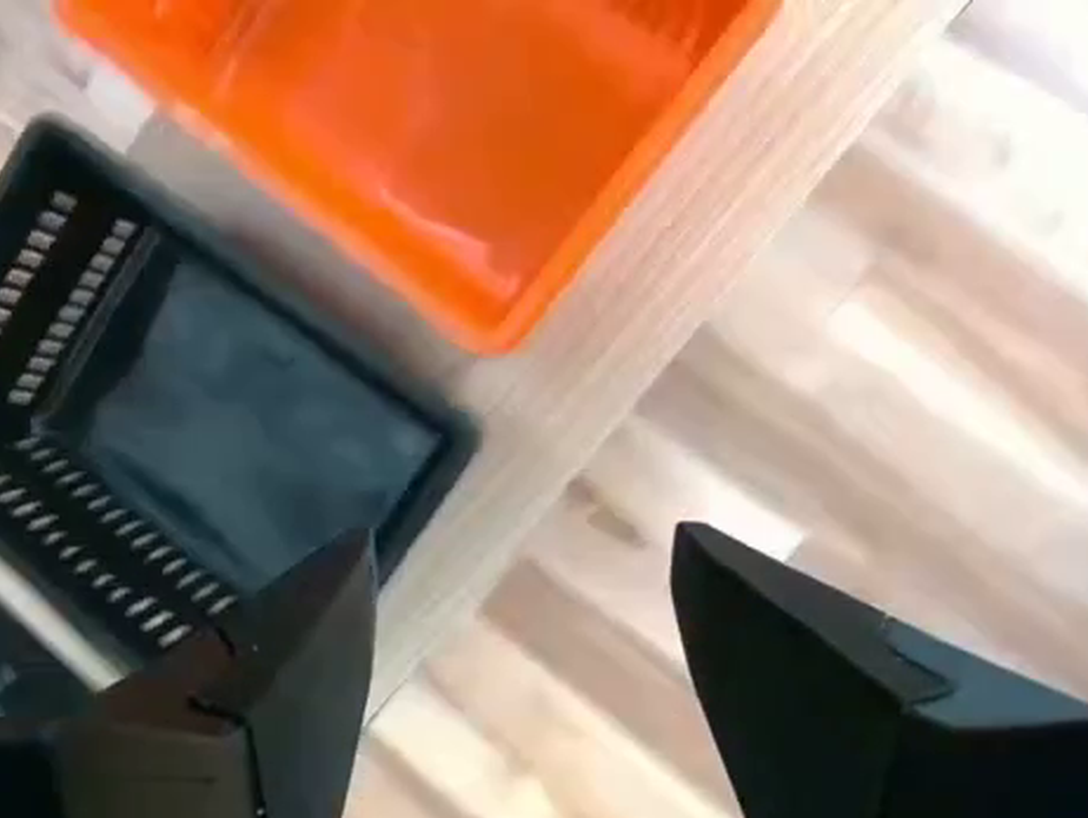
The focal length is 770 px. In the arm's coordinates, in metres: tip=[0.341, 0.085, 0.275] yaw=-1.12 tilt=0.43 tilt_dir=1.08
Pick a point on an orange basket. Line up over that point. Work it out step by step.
Orange basket: pixel (458, 126)
Going straight down, the gripper lands at: (624, 455)
Error right in the picture ≈ -0.047 m
Error up in the picture ≈ 0.115 m
Picture right, in the arm's axes = (cos(yaw), sin(yaw)) = (cos(-1.12), sin(-1.12)) = (0.436, -0.900)
Picture up, in the arm's axes = (-sin(yaw), cos(yaw)) = (0.900, 0.436)
Move = error right · picture right + error up · picture up = -0.047 · (0.436, -0.900) + 0.115 · (0.900, 0.436) = (0.083, 0.092) m
New position = tip + move = (0.341, 0.085) + (0.083, 0.092) = (0.424, 0.177) m
Length of the move = √(0.083² + 0.092²) = 0.124 m
Lined up before moving (within 0.02 m)? 0.124 ≥ 0.02, so no
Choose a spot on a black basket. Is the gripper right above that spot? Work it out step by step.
Black basket: pixel (76, 239)
Going straight down, the gripper lands at: (624, 455)
Error right in the picture ≈ -0.166 m
Error up in the picture ≈ 0.077 m
Picture right, in the arm's axes = (cos(yaw), sin(yaw)) = (cos(-1.12), sin(-1.12)) = (0.436, -0.900)
Picture up, in the arm's axes = (-sin(yaw), cos(yaw)) = (0.900, 0.436)
Move = error right · picture right + error up · picture up = -0.166 · (0.436, -0.900) + 0.077 · (0.900, 0.436) = (-0.003, 0.183) m
New position = tip + move = (0.341, 0.085) + (-0.003, 0.183) = (0.338, 0.268) m
Length of the move = √((-0.003)² + 0.183²) = 0.183 m
Lined up (within 0.02 m)? 0.183 ≥ 0.02, so no
